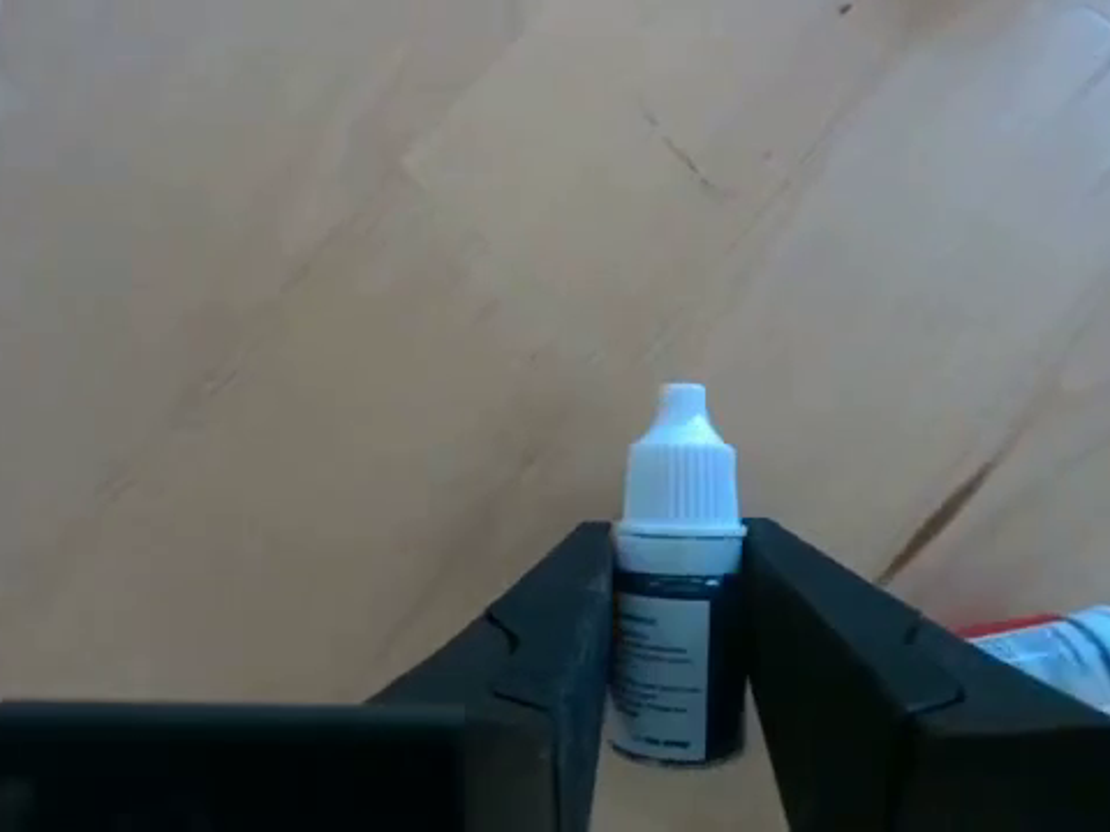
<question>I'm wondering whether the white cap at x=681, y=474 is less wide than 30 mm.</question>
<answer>yes</answer>
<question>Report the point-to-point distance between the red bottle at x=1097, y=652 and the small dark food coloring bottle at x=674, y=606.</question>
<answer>59 mm</answer>
